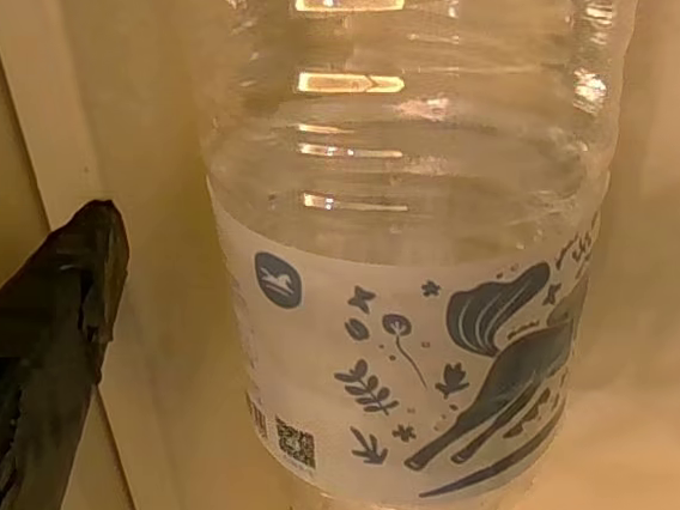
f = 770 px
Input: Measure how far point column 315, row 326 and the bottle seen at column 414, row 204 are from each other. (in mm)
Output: About 26 mm, straight-line.
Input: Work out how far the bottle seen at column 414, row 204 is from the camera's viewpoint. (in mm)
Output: 118 mm from the camera.
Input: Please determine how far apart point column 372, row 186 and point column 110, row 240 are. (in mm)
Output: About 41 mm, straight-line.
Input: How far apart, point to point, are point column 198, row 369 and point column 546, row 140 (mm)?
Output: The distance is about 89 mm.
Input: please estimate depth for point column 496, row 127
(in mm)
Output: About 121 mm.
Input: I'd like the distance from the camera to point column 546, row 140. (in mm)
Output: About 122 mm from the camera.
